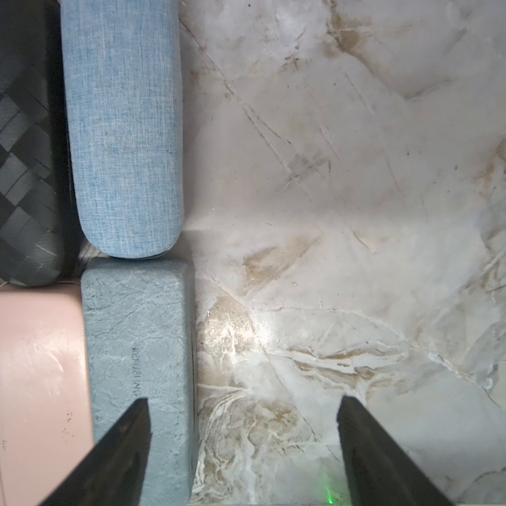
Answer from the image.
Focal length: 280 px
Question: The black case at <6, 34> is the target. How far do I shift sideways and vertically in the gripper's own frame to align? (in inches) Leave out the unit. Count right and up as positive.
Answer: (-4.9, 4.6)

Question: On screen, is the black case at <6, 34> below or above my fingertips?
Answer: above

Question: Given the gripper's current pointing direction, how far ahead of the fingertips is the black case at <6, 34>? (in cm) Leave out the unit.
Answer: 11.3

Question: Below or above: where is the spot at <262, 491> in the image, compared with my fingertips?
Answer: below

